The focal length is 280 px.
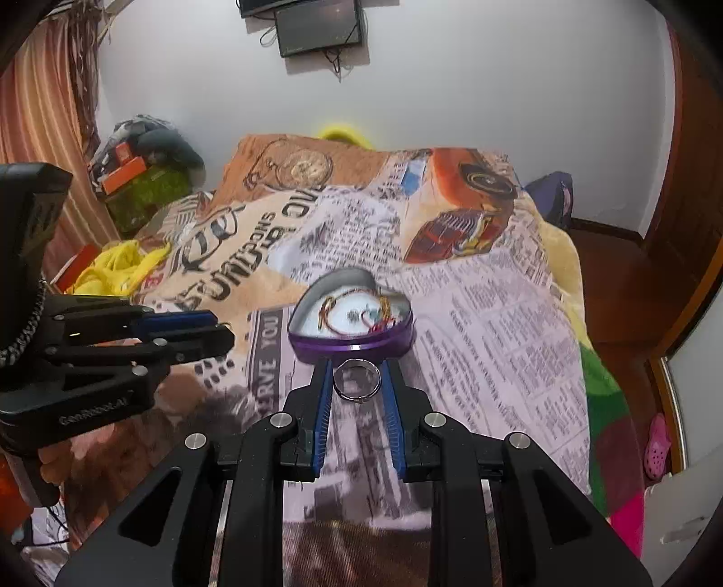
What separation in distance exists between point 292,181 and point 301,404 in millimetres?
570

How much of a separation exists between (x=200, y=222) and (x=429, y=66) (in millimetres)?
1187

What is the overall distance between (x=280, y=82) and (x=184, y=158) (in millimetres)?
737

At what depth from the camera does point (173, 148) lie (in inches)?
47.67

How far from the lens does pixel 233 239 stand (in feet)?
1.223

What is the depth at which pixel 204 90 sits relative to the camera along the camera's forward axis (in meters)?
1.090

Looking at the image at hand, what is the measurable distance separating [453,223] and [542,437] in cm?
28.9

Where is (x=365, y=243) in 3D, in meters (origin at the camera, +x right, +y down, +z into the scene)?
(0.016, -0.066, 0.329)

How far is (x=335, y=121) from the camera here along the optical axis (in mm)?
1203

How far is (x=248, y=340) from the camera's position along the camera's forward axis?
25.4cm

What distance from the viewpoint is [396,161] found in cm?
69.5

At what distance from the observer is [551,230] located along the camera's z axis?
39.9 centimetres

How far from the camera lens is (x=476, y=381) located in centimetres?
18.9

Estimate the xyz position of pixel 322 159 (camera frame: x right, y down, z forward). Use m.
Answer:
(-0.069, -0.324, 0.589)

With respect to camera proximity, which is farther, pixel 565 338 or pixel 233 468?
pixel 565 338

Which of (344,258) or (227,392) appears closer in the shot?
(227,392)

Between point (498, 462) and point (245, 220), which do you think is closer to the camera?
point (498, 462)

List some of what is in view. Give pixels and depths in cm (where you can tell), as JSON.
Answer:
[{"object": "dark screen", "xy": [318, 25]}, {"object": "newspaper-print blanket", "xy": [497, 316], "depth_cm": 23.3}, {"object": "silver ring", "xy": [356, 382]}]
